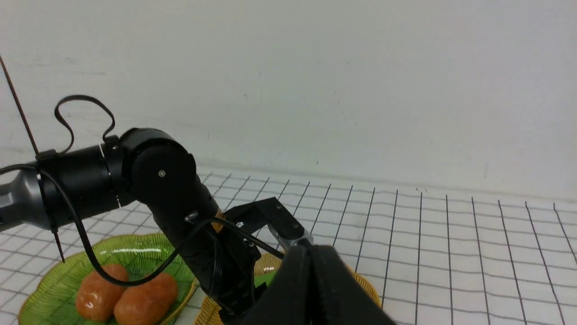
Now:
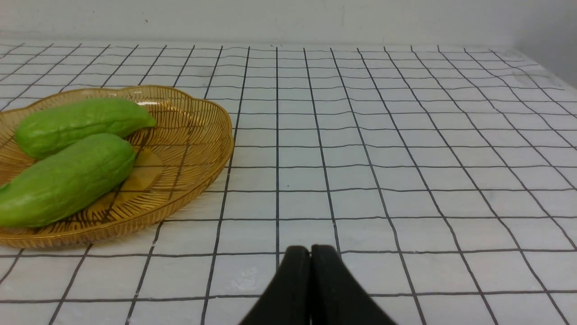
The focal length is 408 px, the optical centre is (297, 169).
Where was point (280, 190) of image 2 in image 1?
out of view
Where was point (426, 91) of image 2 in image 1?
[561, 272]
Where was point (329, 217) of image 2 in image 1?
out of view
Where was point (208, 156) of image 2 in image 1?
out of view
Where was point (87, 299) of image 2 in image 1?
out of view
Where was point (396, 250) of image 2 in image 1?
out of view
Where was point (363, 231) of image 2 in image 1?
out of view
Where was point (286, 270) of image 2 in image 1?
on the gripper
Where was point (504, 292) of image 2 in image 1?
out of view
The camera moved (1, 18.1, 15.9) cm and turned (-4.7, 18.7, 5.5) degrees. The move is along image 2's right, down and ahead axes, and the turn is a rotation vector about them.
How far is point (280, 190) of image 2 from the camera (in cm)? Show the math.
In image 1: out of view, so can't triangulate
Depth by eye ≈ 37.9 cm
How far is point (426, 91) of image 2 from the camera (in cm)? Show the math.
In image 1: (561, 272)
Lens distortion: small
Without the rotation = (561, 272) rotated by (4.7, -18.7, -5.5) degrees = (404, 209)
Shift in y = 209 - 91 = 118 px
Pixels from centre = 209 - 169 = 40 px
Depth = (focal length * move down - pixels from centre * move ahead) / shift = (408 * 18.1 - 40 * 15.9) / 118 = (7384.8 - 636) / 118 = 6748.8 / 118 = 57.2 cm
